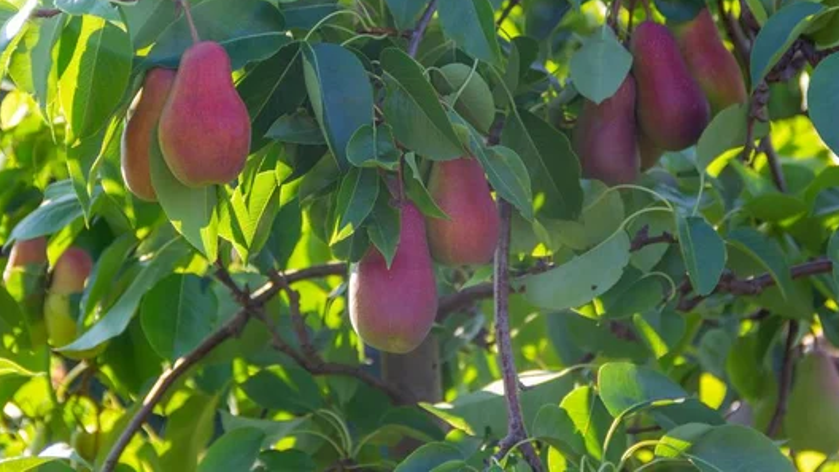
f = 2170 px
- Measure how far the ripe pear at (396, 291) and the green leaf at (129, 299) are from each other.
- approx. 0.41 metres
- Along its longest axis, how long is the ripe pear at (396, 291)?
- approx. 0.10 metres
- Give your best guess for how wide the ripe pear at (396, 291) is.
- approx. 0.06 metres
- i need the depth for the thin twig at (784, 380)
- approx. 1.90 metres
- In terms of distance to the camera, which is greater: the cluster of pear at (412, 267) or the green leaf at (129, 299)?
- the green leaf
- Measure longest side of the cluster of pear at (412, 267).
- approx. 0.14 metres
